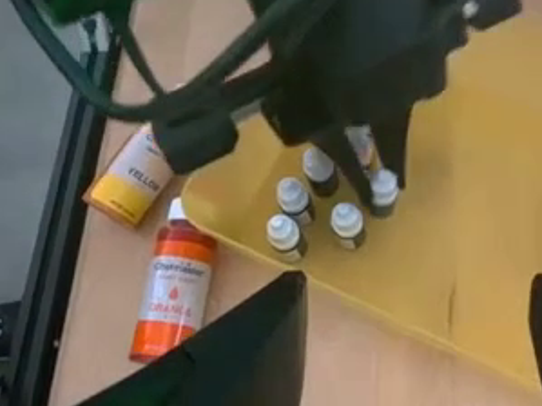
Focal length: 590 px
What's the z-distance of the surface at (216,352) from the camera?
Approximately 0.075 metres.
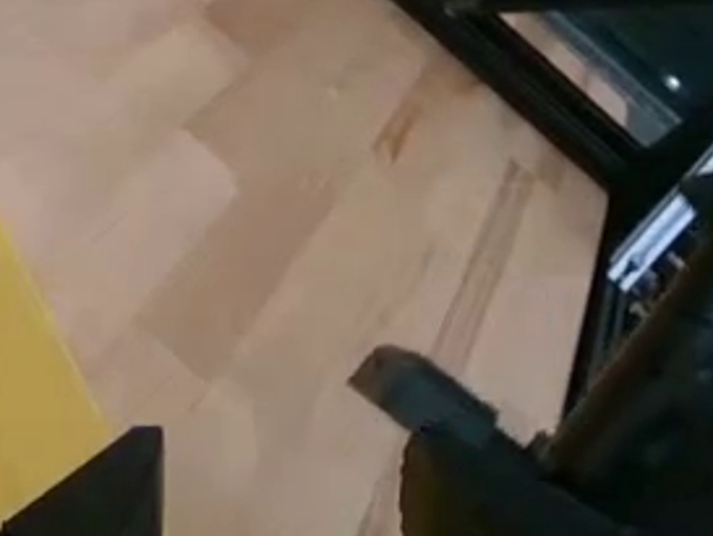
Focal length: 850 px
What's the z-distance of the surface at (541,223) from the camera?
Approximately 0.671 metres.
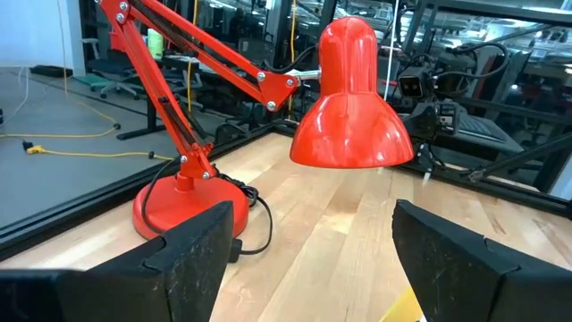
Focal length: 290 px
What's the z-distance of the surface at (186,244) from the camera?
Approximately 0.070 metres.
